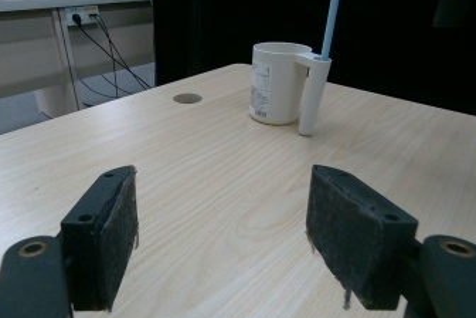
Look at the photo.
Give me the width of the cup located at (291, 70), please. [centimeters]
9.0 cm
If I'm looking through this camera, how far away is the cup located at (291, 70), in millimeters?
379 mm
